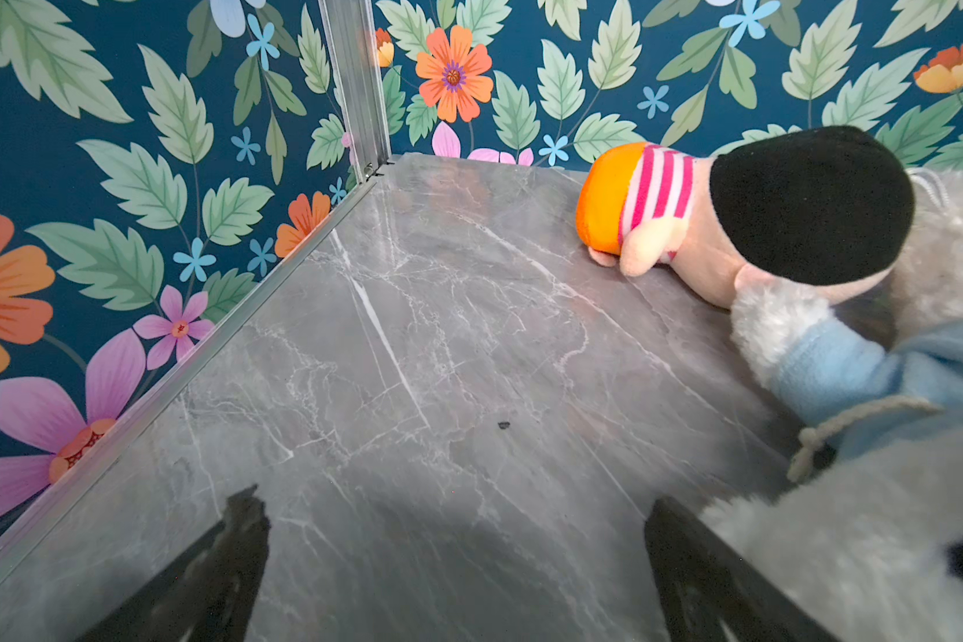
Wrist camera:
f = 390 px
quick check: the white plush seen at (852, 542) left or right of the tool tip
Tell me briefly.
To grasp the white plush seen at (852, 542), the jaws have to slide right.

